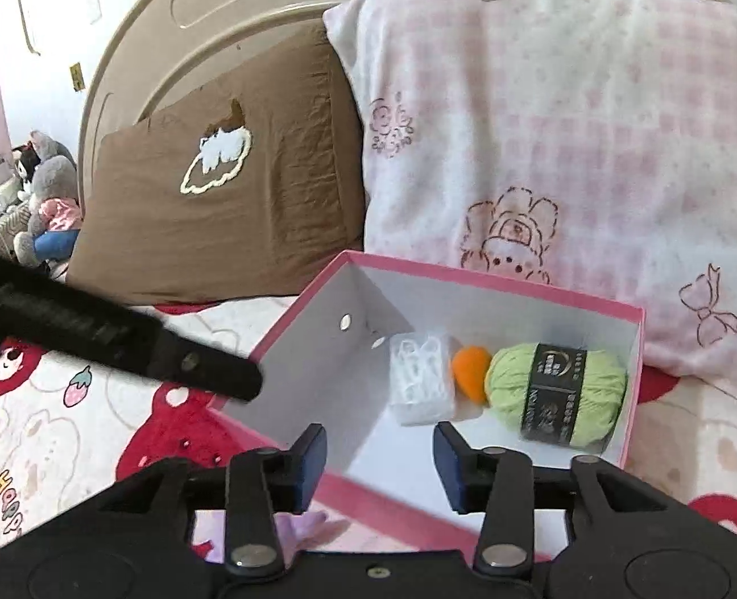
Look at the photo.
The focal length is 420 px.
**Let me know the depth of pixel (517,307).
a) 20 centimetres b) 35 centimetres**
b)

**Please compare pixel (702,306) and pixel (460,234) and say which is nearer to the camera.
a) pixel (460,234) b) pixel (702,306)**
b)

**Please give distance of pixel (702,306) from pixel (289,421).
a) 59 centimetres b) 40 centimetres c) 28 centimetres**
b)

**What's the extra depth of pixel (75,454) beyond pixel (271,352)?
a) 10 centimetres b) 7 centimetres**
b)

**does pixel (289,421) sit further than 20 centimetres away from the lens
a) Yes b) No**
a)

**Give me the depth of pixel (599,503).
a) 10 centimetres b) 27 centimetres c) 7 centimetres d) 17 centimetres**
c)

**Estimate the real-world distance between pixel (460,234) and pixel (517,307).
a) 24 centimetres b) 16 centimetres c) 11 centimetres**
c)

